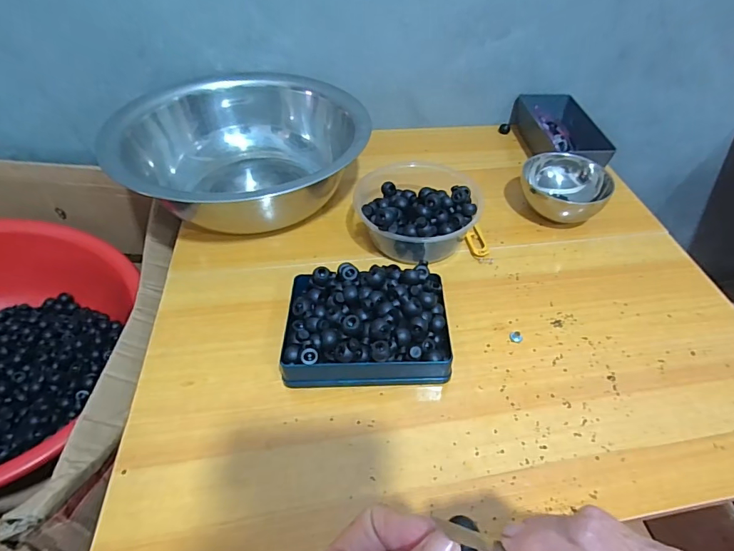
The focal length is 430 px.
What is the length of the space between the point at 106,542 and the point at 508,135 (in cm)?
69.1

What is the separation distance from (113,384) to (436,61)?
57.4 cm

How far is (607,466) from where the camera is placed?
1.074 feet

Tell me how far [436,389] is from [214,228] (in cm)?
32.2

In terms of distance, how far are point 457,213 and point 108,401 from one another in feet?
1.293

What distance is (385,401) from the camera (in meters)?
0.376

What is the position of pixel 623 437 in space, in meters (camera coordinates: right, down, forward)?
(0.216, 0.136, 0.342)

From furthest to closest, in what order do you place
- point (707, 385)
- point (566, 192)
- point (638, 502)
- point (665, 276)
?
point (566, 192), point (665, 276), point (707, 385), point (638, 502)

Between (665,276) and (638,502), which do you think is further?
(665,276)

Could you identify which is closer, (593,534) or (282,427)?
(593,534)

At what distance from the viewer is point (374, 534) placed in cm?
21.8

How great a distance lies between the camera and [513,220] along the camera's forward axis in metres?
0.545

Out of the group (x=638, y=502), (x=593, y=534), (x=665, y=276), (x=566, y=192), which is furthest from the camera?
(x=566, y=192)

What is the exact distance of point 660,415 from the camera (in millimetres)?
354

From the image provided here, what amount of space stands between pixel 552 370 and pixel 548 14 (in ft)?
1.652

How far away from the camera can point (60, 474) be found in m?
0.398

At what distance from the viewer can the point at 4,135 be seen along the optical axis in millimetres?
663

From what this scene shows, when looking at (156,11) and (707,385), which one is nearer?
(707,385)

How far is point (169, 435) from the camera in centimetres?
36.1

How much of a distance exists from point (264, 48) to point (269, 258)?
30.5 centimetres

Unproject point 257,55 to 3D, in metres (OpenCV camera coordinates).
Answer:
(-0.146, -0.299, 0.612)

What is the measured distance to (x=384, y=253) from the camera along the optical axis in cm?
49.8

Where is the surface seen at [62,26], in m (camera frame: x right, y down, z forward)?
(-0.370, -0.306, 0.581)
